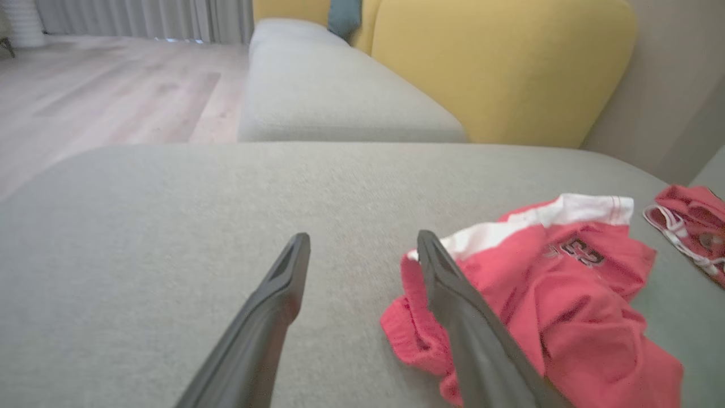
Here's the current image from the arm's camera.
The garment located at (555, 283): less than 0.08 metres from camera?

No

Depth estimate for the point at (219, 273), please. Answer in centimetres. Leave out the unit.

21.5

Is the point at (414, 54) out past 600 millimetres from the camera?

Yes

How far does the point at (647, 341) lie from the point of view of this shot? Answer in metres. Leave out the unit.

0.189

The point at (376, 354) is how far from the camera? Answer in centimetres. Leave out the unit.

18.5

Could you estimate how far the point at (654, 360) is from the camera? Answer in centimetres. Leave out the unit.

17.7

